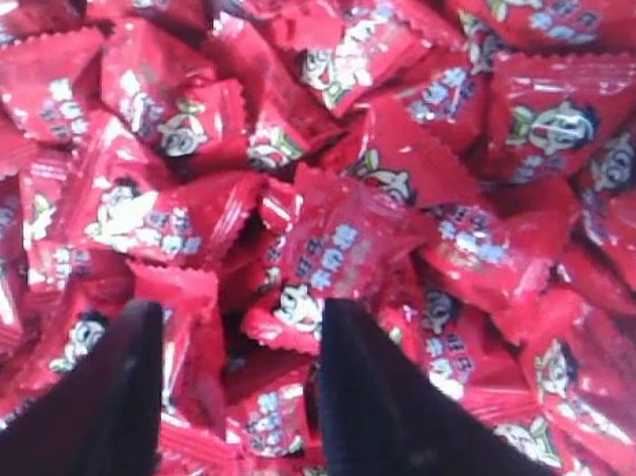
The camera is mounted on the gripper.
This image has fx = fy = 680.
sideways alignment to the red candies at column 181, row 128	Left: 0.013 m
wrist frame vert delta from the gripper axis to the red candies at column 181, row 128	Up: 0.029 m
approach-axis distance from the gripper tips to the red candies at column 181, row 128	0.037 m
